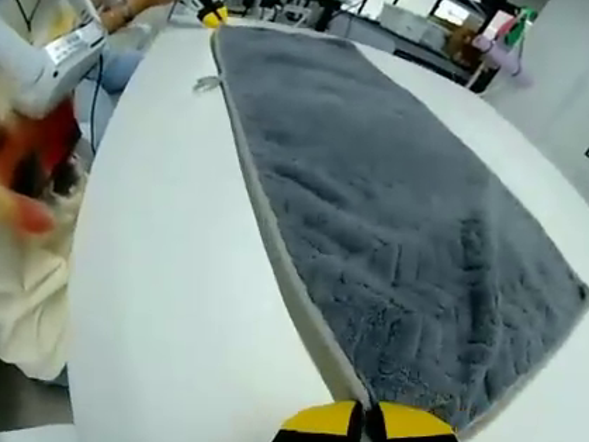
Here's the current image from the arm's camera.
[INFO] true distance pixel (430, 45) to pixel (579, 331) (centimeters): 276
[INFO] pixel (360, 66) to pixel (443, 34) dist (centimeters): 247
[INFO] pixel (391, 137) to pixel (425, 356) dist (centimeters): 24
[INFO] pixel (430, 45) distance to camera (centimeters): 215
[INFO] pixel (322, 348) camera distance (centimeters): 12
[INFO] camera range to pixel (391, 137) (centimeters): 30
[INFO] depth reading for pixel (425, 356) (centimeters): 13
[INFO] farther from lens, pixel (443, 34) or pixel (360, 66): pixel (443, 34)
